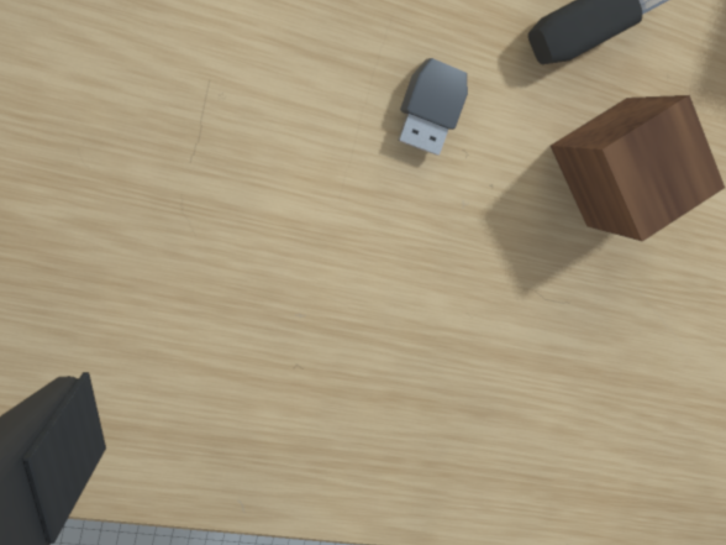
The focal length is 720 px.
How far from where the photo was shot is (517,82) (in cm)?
23.6

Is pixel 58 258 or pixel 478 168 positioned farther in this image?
pixel 478 168

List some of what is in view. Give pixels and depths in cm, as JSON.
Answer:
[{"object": "block", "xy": [638, 166], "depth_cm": 21.7}, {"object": "plug", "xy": [432, 105], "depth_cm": 22.3}]

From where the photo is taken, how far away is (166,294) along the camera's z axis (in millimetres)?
224

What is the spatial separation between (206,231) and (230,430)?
6.6cm

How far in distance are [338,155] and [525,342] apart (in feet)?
0.31

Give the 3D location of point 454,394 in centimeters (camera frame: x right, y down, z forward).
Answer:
(3.2, 4.3, 25.5)

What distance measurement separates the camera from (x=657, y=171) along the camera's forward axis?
21.8 cm

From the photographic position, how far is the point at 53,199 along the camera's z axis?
0.691 feet

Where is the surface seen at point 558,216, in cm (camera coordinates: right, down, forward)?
(6.8, -1.9, 25.0)

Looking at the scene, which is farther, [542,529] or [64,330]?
[542,529]

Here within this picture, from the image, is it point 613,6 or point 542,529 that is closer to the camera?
point 613,6

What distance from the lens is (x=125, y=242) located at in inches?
8.57

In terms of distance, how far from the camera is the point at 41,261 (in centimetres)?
21.3

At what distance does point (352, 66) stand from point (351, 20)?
1.3 cm

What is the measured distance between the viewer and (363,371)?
0.24 metres

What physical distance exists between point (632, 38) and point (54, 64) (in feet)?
0.60

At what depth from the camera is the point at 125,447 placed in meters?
0.23
